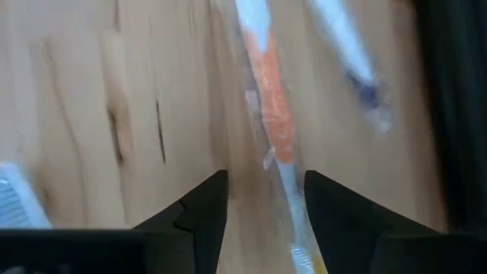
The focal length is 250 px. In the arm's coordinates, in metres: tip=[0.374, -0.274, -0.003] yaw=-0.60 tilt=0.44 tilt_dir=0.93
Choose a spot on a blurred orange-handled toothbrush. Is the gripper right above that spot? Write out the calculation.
Blurred orange-handled toothbrush: at (275, 144)
Where the gripper would land: (266, 179)
Error right in the picture ≈ 0.004 m
Error up in the picture ≈ 0.016 m
Picture right, in the arm's axes = (cos(yaw), sin(yaw)) = (cos(-0.60), sin(-0.60)) = (0.825, -0.565)
Picture up, in the arm's axes = (-sin(yaw), cos(yaw)) = (0.565, 0.825)
Move = error right · picture right + error up · picture up = 0.004 · (0.825, -0.565) + 0.016 · (0.565, 0.825) = (0.012, 0.011) m
Target = tip + move = (0.374, -0.274) + (0.012, 0.011) = (0.386, -0.263) m
Distance to move = √(0.012² + 0.011²) = 0.016 m
Lined up (within 0.02 m)? 0.016 < 0.02, so yes
